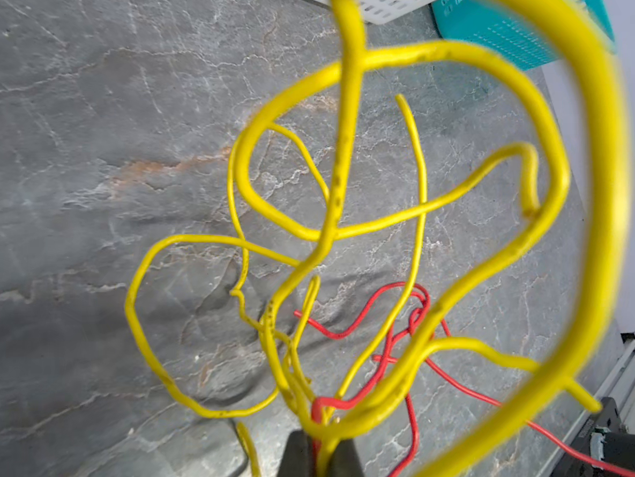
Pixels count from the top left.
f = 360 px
Guess how far the spot at (322, 384) is from the lens.
A. 0.313 m
B. 0.073 m
C. 0.118 m
D. 0.193 m
D
What's the depth of the spot at (72, 295) in this frame?
A. 0.259 m
B. 0.132 m
C. 0.185 m
B
Let me check the distance from the spot at (121, 70) to the spot at (390, 252).
A. 0.184 m
B. 0.304 m
C. 0.501 m
A
I want to know how far the spot at (208, 197) is from the camera.
A. 0.176 m
B. 0.314 m
C. 0.099 m
A
Need depth of the spot at (121, 70) from the camera.
A. 0.562 m
B. 0.088 m
C. 0.303 m
D. 0.163 m
D
Measure how far the spot at (162, 383) and the spot at (313, 108) are from each other.
A. 0.174 m
B. 0.614 m
C. 0.326 m
D. 1.153 m
A
